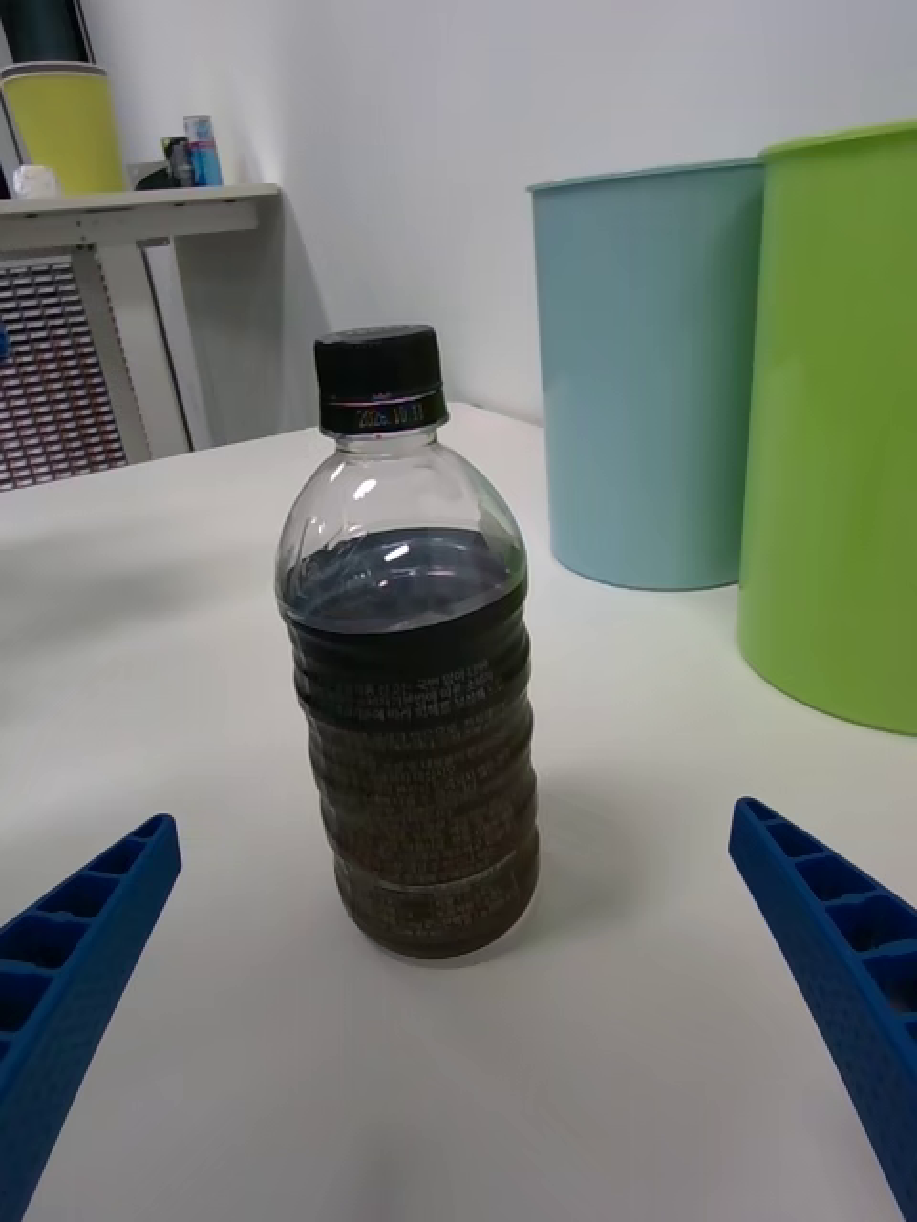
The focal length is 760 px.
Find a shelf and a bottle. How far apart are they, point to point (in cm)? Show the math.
Shelf: pixel (134, 210), depth: about 130.5 cm
Bottle: pixel (409, 659), depth: about 18.2 cm
Offset across the image: about 90.8 cm
Depth offset = 130.5 - 18.2 = 112.3 cm
Straight-line distance = sqrt(offset across the image^2 + depth offset^2) = sqrt(90.8^2 + 112.3^2) = 144.4 cm
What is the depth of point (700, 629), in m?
0.40
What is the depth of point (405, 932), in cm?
22.6
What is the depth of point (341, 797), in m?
0.21
